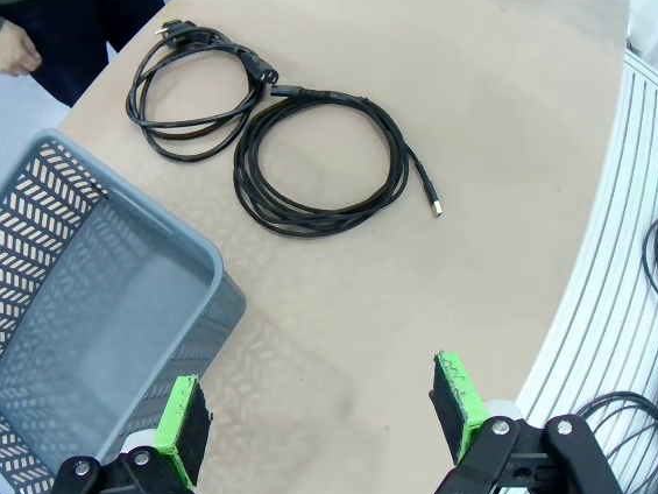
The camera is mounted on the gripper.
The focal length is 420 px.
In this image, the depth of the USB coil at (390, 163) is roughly 401 mm.
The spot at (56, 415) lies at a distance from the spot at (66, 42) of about 657 mm.
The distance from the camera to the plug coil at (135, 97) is 422 mm.
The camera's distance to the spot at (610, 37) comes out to 467 mm.
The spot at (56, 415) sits 344 mm from the camera.
